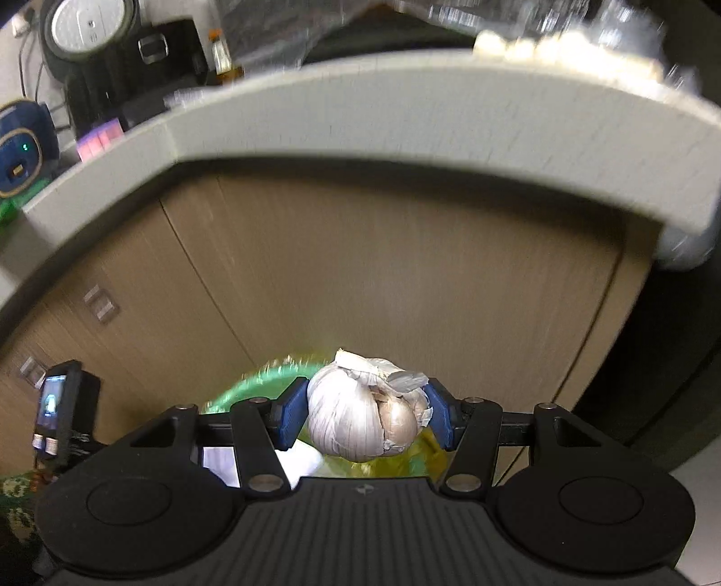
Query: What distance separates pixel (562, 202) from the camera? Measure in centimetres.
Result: about 14.8 cm
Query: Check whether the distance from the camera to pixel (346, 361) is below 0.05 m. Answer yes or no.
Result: no
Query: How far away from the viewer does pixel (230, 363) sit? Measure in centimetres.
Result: about 46.0 cm
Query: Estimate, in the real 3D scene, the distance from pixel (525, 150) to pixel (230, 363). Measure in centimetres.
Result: about 45.5 cm
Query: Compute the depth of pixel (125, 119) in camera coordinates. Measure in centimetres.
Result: about 35.2 cm
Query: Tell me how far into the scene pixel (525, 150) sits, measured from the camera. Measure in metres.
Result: about 0.128 m
